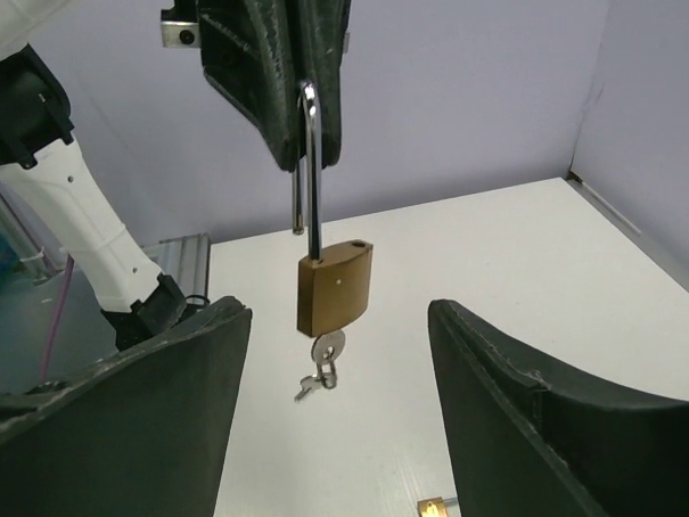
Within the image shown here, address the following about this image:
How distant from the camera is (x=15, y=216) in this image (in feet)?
2.382

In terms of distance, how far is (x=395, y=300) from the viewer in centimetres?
67.9

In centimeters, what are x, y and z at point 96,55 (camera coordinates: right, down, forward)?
(-35.3, -28.9, 62.3)

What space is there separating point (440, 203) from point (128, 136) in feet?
1.825

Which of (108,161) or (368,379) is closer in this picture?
(368,379)

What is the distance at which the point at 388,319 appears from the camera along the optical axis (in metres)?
0.653

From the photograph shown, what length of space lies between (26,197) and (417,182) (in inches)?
24.88

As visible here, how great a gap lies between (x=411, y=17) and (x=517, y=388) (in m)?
0.710

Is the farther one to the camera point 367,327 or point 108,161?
point 108,161

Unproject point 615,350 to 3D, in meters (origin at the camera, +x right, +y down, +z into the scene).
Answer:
(0.352, 0.119, 0.577)

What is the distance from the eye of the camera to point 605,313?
0.621 meters

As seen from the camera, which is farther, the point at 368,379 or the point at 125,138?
the point at 125,138

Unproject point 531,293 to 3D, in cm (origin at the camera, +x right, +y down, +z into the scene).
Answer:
(27.8, 5.2, 66.3)

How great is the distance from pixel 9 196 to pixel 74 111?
0.615 ft

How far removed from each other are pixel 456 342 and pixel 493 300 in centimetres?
57.9

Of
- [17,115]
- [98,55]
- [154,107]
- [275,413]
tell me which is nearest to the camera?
[17,115]

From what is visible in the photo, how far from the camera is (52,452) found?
0.174ft

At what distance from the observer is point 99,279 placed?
19.35 inches

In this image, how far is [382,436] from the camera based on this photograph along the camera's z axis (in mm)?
522

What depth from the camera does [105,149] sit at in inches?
28.14

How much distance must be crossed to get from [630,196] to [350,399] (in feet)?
1.960

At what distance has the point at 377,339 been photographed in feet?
2.054

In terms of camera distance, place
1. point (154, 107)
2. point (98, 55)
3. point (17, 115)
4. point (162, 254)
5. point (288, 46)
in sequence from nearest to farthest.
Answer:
1. point (288, 46)
2. point (17, 115)
3. point (98, 55)
4. point (154, 107)
5. point (162, 254)
